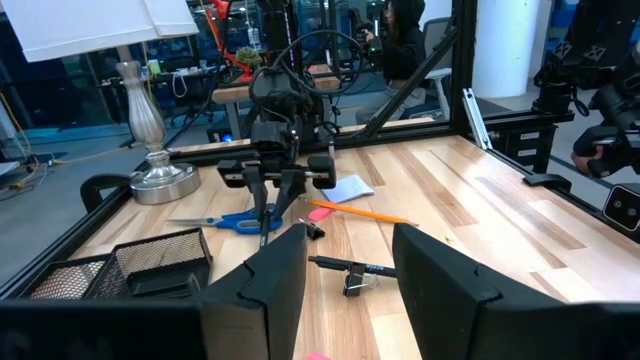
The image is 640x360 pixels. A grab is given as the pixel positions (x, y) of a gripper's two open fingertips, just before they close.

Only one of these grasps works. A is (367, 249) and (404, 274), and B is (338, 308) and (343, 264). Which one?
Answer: B

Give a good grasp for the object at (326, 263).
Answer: [[328, 293], [401, 274]]

